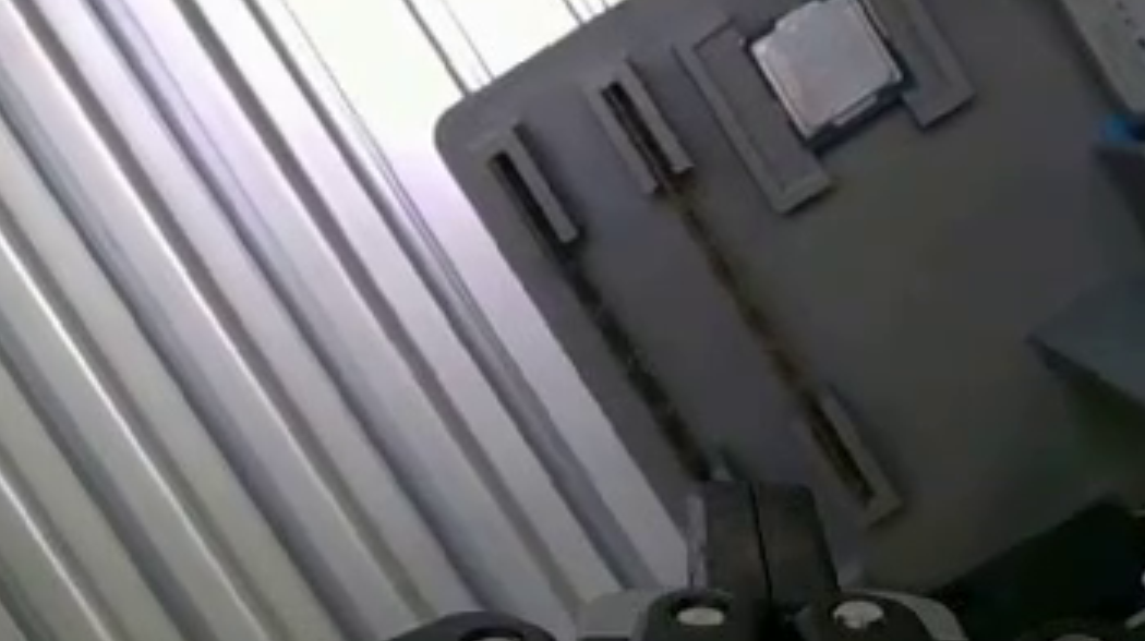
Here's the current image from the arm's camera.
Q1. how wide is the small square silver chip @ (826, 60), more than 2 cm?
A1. yes

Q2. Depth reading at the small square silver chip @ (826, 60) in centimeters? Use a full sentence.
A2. Looking through the camera, the small square silver chip @ (826, 60) is about 35.5 cm away.

